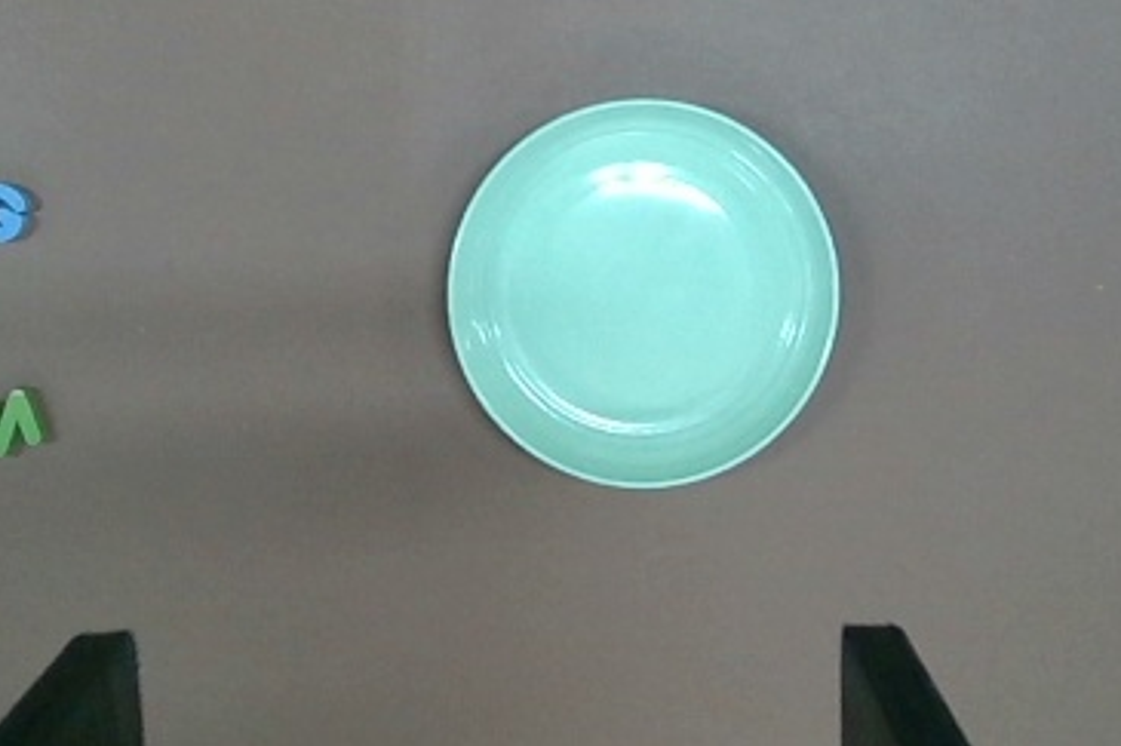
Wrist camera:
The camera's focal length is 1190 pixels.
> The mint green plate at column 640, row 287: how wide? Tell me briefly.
Approximately 196mm.
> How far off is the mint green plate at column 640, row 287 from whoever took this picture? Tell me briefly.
622mm from the camera.
